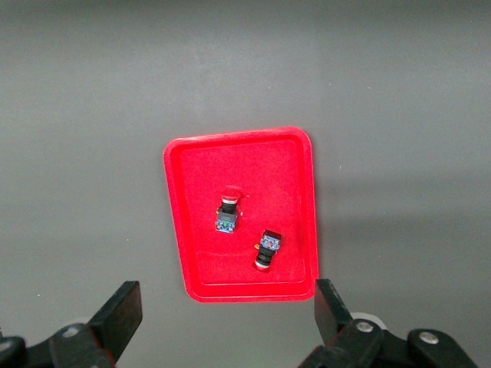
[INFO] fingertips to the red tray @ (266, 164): 40.0 centimeters
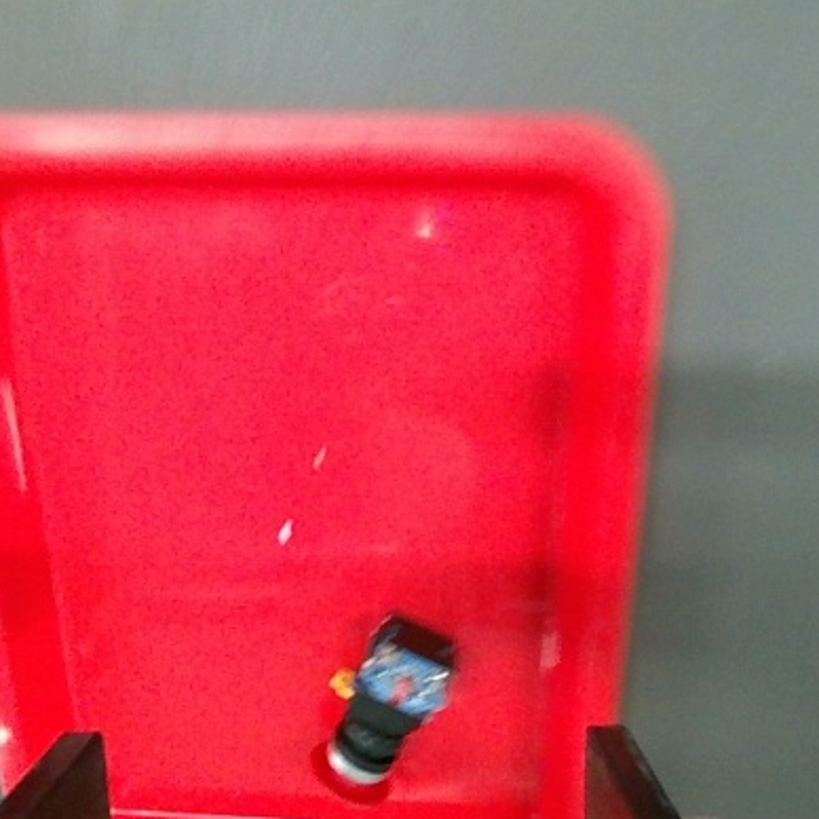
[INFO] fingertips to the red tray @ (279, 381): 18.5 centimeters
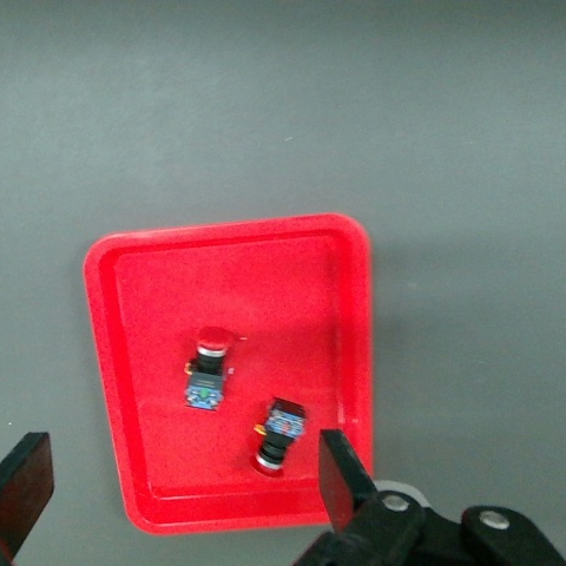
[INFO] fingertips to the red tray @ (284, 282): 30.9 centimeters
